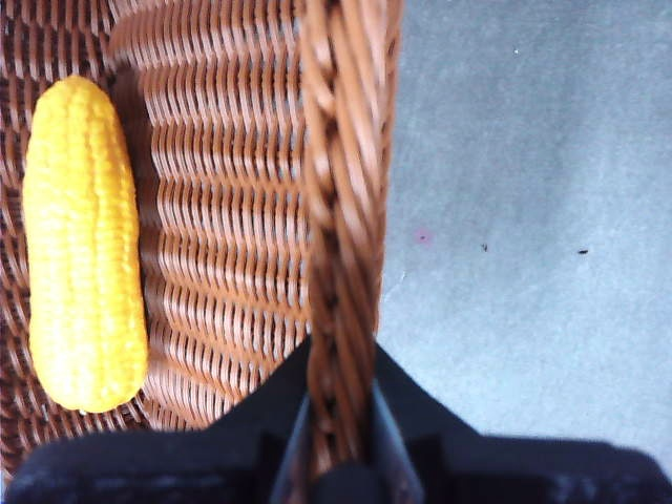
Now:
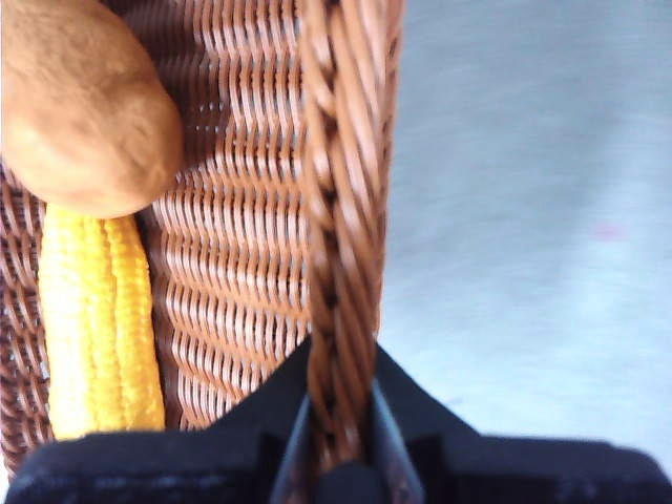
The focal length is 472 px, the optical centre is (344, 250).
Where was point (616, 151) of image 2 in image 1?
[413, 164]
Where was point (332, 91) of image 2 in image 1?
moved
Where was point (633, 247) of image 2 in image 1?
[447, 245]
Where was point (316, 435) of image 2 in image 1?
on the gripper
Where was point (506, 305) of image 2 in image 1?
hidden
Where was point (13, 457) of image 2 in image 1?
out of view
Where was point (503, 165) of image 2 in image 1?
hidden
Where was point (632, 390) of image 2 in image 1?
[478, 375]
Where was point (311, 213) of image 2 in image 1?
moved
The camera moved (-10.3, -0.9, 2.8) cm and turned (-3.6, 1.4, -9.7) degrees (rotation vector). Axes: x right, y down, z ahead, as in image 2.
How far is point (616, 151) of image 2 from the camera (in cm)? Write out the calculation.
Match in image 1: (413, 164)
Lens distortion: small
Without the rotation = (413, 164) rotated by (3.6, -1.4, 9.7) degrees = (418, 146)
Parallax in x = 418 - 616 = -198 px
Pixels from centre = 418 - 344 = 74 px
Depth = (focal length · move right - pixels from centre · move ahead) / parallax = (472 · (-10.3) - 74 · 2.8) / (-198) = (-4861.6 - 207.2) / (-198) = -5068.8 / (-198) = 25.6 cm
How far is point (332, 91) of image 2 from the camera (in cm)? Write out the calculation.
Match in image 1: it moved, so can't triangulate
Depth ≈ 8.7 cm
